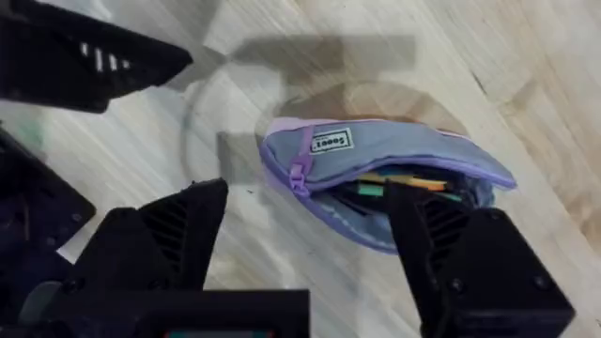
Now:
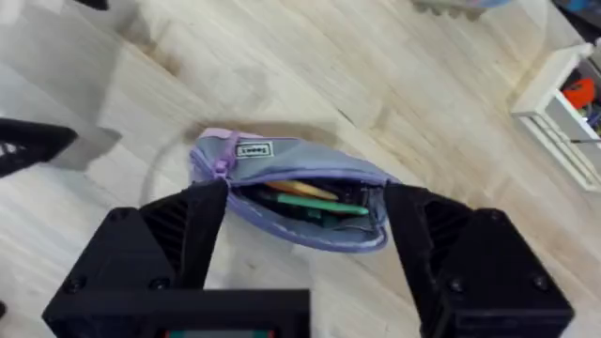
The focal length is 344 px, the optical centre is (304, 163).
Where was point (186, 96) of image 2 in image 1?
[302, 26]
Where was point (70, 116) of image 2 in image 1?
[177, 29]
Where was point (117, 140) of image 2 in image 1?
[221, 65]
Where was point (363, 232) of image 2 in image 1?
hidden
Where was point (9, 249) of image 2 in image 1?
[104, 156]
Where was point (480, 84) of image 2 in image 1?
out of view
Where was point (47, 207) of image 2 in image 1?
[142, 123]
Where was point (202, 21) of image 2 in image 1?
out of view
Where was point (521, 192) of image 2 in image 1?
out of view
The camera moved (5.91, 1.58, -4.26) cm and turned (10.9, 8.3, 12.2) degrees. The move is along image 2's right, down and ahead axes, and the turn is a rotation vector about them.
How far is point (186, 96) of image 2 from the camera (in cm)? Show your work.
Same point in image 1: (302, 26)
Lens distortion: small
Without the rotation = (302, 26) rotated by (-10.9, -8.3, -12.2) degrees = (232, 104)
Disparity in x = 232 - 186 = 46 px
Pixels from centre = 232 - 304 = -72 px
Depth = (focal length * move right - pixels from centre * move ahead) / disparity = (344 * 5.91 - (-72) * (-4.26)) / 46 = (2033.04 - 306.72) / 46 = 1726.32 / 46 = 37.5 cm
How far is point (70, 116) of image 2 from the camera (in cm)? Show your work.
Same point in image 1: (177, 29)
Lens distortion: small
Without the rotation = (177, 29) rotated by (-10.9, -8.3, -12.2) degrees = (105, 128)
Disparity in x = 105 - 70 = 35 px
Pixels from centre = 105 - 304 = -199 px
Depth = (focal length * move right - pixels from centre * move ahead) / disparity = (344 * 5.91 - (-199) * (-4.26)) / 35 = (2033.04 - 847.74) / 35 = 1185.3 / 35 = 33.9 cm
